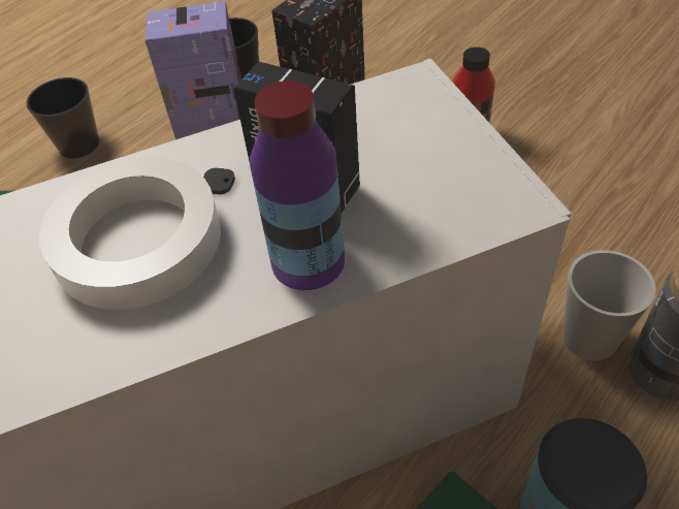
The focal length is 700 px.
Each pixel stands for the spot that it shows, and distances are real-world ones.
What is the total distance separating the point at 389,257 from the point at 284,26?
0.48 m

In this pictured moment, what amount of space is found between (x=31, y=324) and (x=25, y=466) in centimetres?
8.4

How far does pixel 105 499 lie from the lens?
0.48 meters

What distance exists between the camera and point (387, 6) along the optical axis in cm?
110.4

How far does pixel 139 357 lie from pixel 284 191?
5.35 inches

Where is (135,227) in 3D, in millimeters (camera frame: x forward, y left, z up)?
(476, 140, 18)

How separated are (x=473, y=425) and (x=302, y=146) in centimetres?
38.6

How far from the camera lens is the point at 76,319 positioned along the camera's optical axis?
1.408 ft

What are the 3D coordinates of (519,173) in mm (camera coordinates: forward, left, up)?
(486, -124, 56)

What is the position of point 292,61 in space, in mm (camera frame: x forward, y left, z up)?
(862, 58, 240)

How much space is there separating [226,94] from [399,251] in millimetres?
477

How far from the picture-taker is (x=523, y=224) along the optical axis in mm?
457

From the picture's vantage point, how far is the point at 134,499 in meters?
0.49

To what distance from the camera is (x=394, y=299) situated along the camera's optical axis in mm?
444

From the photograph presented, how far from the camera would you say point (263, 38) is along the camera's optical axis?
1.07 meters

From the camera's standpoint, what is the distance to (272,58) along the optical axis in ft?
3.40

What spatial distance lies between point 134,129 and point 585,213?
0.59 meters

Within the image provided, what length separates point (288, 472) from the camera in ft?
1.85
